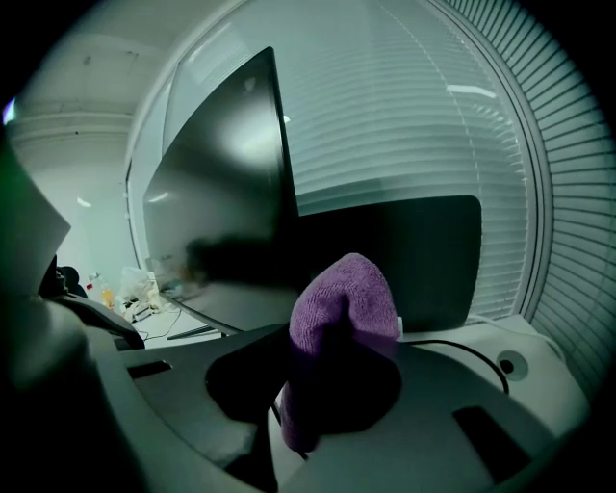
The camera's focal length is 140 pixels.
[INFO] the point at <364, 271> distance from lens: 89 mm.
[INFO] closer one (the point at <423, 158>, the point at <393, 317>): The point at <393, 317>.
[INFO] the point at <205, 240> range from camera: 150 mm.
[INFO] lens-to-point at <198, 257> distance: 161 mm.
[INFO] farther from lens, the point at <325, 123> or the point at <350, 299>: The point at <325, 123>.
